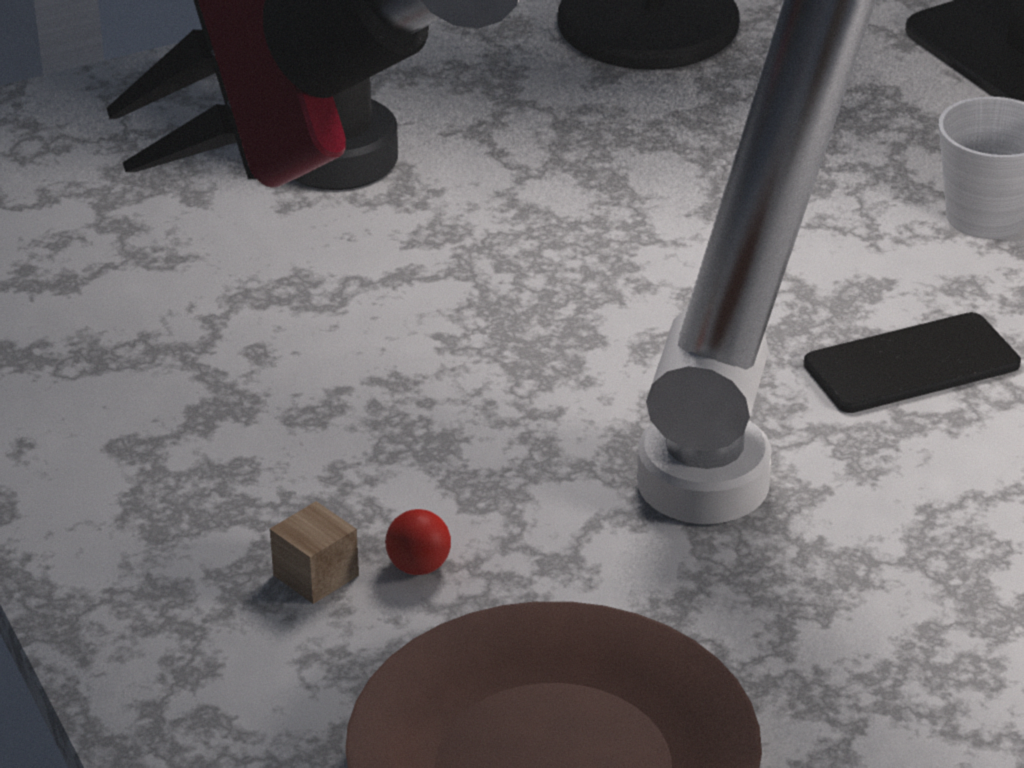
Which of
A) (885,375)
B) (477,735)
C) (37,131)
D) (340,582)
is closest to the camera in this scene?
(477,735)

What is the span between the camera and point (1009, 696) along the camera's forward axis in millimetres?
1638

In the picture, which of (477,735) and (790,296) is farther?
(790,296)

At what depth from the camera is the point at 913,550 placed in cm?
174.7

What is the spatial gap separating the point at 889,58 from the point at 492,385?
1.818ft

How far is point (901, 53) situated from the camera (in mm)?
2255

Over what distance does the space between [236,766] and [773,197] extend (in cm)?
46.4

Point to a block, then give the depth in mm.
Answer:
(314,552), 1689 mm

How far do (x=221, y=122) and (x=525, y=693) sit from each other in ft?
1.300

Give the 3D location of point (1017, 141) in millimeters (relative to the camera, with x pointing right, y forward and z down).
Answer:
(381, 2048, -183)

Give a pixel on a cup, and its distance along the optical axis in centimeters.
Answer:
(984, 166), 198.4 centimeters

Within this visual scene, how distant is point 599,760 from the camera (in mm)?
1591

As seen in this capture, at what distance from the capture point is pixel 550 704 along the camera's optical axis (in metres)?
1.629

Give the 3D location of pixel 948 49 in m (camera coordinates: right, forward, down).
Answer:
(0.360, 2.240, -0.276)

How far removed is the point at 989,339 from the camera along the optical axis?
1.917 meters

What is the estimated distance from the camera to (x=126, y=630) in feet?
5.547

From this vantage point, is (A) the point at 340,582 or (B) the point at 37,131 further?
(B) the point at 37,131

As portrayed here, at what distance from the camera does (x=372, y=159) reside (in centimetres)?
208.4

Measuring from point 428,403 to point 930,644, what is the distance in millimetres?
402
